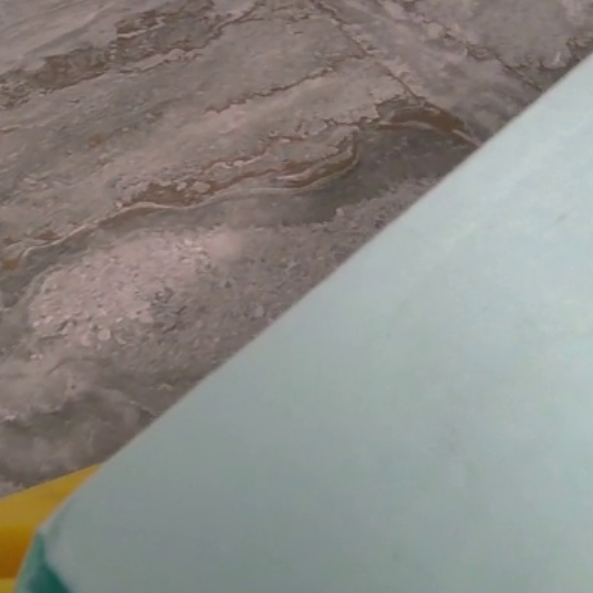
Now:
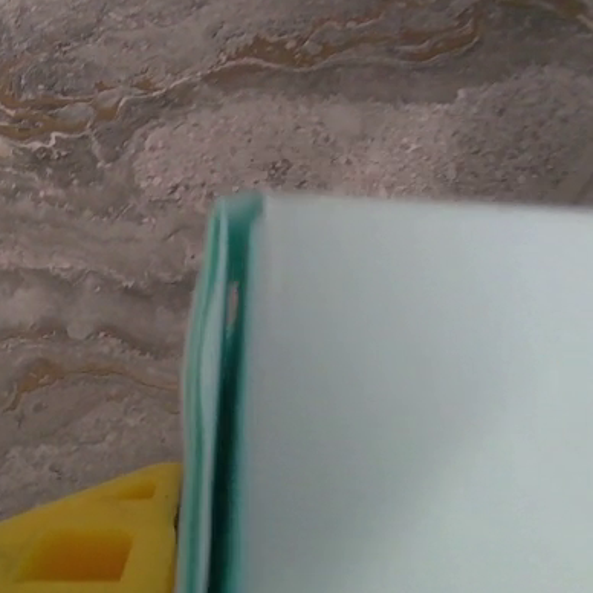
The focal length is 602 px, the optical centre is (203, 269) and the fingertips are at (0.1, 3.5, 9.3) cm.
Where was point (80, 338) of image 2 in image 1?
out of view
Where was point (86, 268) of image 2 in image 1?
out of view
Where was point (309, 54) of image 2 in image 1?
[198, 192]
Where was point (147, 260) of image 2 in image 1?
[31, 393]
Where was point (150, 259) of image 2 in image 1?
[34, 392]
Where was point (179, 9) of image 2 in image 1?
[85, 168]
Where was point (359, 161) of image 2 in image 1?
[239, 283]
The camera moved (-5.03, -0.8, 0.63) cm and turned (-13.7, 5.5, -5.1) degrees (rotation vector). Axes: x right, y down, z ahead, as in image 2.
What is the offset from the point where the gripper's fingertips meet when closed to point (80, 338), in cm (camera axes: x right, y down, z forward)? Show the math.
In image 1: out of view, so can't triangulate
Depth ≈ 14.8 cm
Right of the camera = (x - centre x) * depth / focal length = (80 - 203) * 14.8 / 602 = -3.0 cm
Down from the camera = (y - centre y) * depth / focal length = (338 - 269) * 14.8 / 602 = 1.7 cm
From the fingertips = (right, down, depth) - fingertips = (-3.0, 1.7, 14.8) - (0.1, 3.5, 9.3) = (-3.1, -1.8, 5.5) cm
Would the fingertips close on that exact spot? no
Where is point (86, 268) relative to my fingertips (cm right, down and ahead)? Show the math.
In image 1: out of view, so can't triangulate
Depth ≈ 15.6 cm
Right of the camera = (x - centre x) * depth / focal length = (86 - 203) * 15.6 / 602 = -3.0 cm
Down from the camera = (y - centre y) * depth / focal length = (268 - 269) * 15.6 / 602 = 0.0 cm
From the fingertips = (right, down, depth) - fingertips = (-3.0, 0.0, 15.6) - (0.1, 3.5, 9.3) = (-3.1, -3.5, 6.3) cm
Would the fingertips close on that exact spot? no
